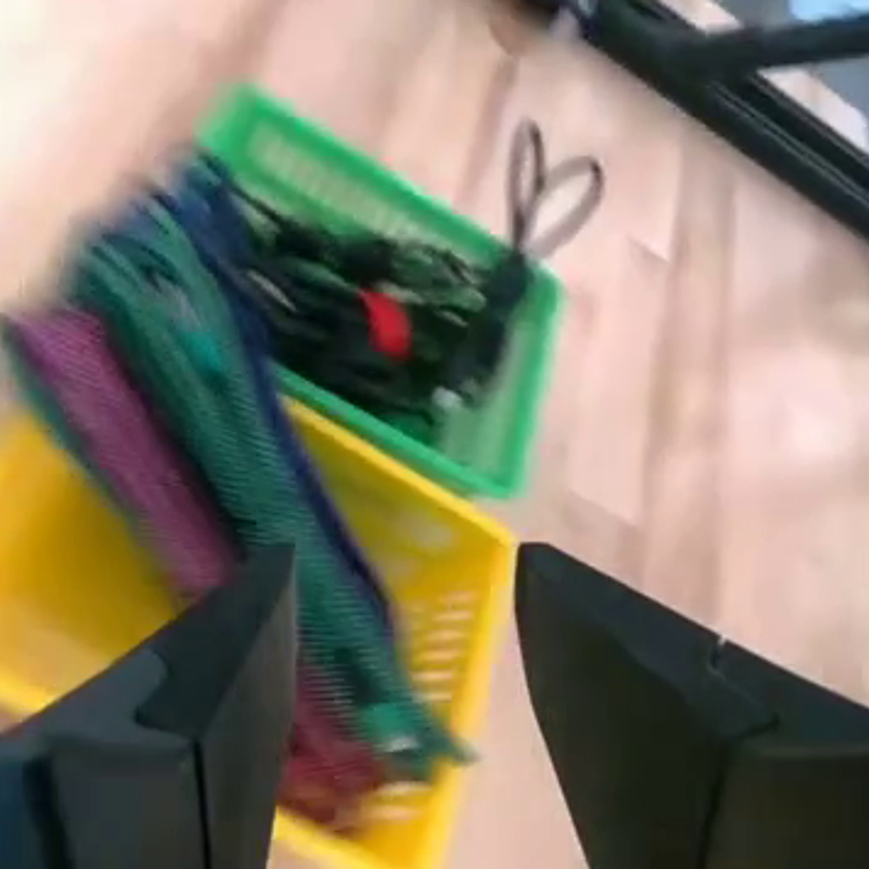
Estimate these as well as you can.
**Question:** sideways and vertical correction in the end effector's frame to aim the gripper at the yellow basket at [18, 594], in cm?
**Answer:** 10.9 to the left and 6.9 down

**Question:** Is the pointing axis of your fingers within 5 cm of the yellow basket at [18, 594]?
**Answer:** no

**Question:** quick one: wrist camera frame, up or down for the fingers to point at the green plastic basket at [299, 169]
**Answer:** up

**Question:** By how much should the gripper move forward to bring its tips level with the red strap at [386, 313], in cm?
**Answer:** 20.2

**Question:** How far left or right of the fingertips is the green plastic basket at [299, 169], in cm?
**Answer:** 2.8 to the left

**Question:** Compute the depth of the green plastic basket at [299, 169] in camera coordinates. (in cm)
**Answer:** 31.4

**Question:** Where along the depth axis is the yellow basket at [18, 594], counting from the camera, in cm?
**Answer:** 24.0

